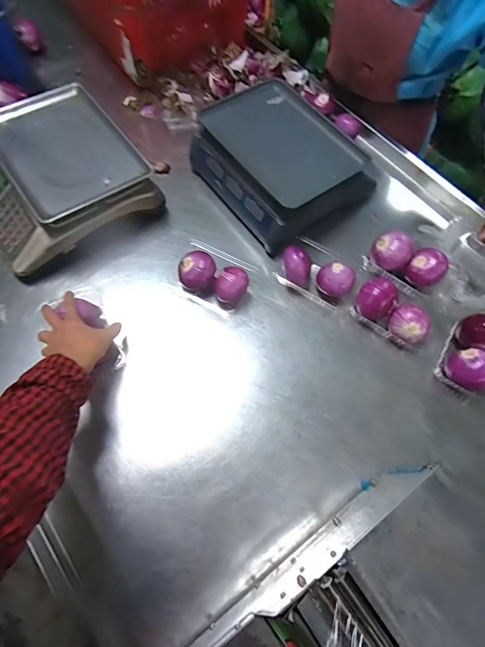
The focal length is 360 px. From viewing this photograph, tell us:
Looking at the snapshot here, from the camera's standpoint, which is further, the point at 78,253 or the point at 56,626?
the point at 56,626

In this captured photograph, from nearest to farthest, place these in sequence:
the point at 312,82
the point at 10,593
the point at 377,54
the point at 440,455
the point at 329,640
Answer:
the point at 329,640 < the point at 440,455 < the point at 377,54 < the point at 312,82 < the point at 10,593

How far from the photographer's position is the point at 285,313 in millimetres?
738

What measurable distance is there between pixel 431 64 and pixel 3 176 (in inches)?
37.39

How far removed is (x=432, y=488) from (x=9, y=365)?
0.745 m

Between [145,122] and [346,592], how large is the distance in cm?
116.8

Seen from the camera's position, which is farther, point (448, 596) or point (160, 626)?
point (160, 626)

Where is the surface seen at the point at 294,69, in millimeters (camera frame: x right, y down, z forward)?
(146, -710, 999)

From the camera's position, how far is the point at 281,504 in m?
0.594

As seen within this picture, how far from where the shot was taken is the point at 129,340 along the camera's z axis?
71.4 centimetres

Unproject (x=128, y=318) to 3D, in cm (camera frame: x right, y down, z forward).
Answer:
(-22.7, -1.0, 71.4)

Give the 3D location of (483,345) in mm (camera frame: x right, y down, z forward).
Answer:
(458, 43, 679)

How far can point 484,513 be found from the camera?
1.863ft

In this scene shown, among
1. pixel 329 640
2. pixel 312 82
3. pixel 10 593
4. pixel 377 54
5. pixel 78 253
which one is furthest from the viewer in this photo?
pixel 10 593

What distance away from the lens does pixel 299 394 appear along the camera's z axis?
671 mm

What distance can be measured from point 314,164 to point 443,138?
1097 millimetres

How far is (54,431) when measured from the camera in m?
0.424

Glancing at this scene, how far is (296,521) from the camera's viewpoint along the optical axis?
58.6 cm

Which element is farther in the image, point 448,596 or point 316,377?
point 316,377

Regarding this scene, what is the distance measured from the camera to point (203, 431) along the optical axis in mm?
680

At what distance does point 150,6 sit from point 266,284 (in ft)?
2.391

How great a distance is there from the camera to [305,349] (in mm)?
705

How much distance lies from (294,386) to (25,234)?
599 mm
